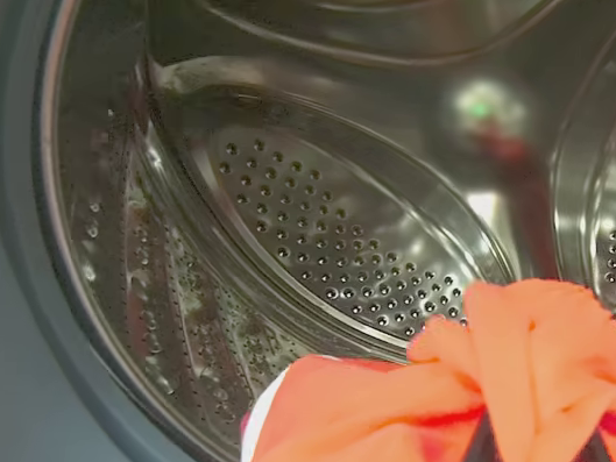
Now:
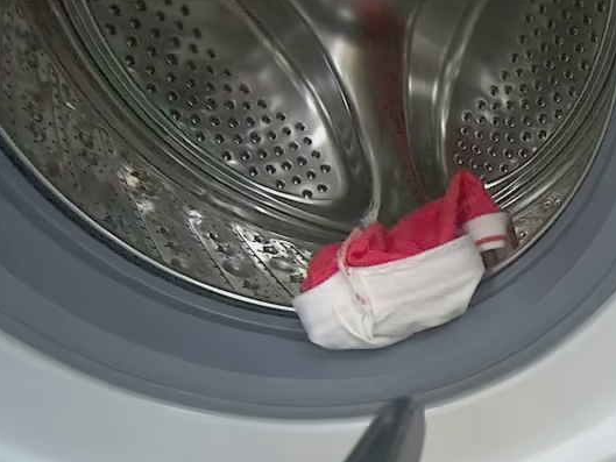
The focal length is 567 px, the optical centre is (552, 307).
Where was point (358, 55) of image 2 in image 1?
[498, 199]
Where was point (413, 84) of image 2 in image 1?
[559, 216]
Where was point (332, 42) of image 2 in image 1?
[471, 192]
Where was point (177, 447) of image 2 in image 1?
out of view
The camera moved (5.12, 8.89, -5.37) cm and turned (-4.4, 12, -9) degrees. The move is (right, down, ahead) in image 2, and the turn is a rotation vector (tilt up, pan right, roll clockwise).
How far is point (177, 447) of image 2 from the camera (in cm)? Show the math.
Same point in image 1: out of view, so can't triangulate
Depth by eye ≈ 28.2 cm
